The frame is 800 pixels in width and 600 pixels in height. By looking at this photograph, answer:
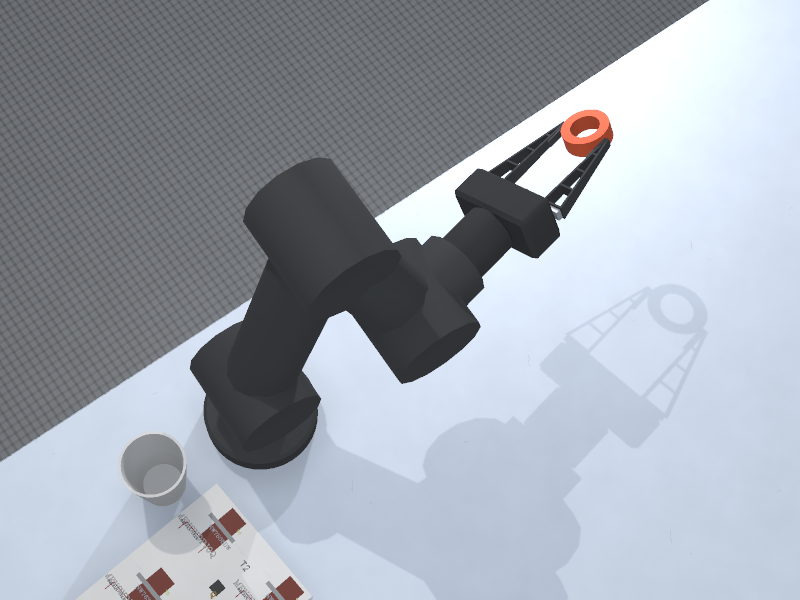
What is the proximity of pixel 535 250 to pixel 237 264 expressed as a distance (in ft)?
3.454

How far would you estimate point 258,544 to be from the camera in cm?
142.7

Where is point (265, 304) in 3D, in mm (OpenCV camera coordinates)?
(-126, 4, 1201)

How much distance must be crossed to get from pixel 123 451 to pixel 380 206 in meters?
1.019

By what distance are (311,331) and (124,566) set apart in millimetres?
394

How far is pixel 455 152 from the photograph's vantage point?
2.349 metres

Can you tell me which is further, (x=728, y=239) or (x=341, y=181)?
(x=728, y=239)

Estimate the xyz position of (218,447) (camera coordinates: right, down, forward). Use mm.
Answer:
(-205, 167, 1445)

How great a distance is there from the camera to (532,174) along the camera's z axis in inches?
63.87

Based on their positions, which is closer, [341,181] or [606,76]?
[341,181]

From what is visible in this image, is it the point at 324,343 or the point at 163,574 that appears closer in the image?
the point at 163,574

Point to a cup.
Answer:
[154,467]

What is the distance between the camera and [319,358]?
59.89 inches

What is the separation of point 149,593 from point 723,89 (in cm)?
96.1

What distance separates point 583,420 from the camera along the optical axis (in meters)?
1.507

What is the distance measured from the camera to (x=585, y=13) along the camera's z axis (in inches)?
97.29

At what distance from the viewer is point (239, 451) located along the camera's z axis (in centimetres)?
144.0

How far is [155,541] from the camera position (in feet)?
4.671
